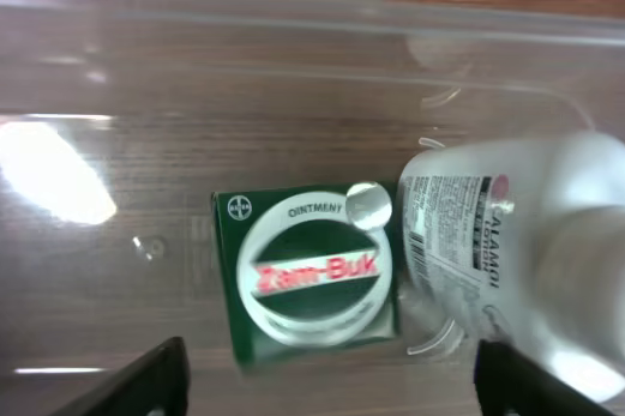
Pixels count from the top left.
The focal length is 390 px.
Which half of the photo should I crop off to remove the part of the container at (199, 97), left or right?
Options: right | left
left

To back away from the container at (199, 97), should the gripper move toward the right or left side of the image?
Options: left | right
right

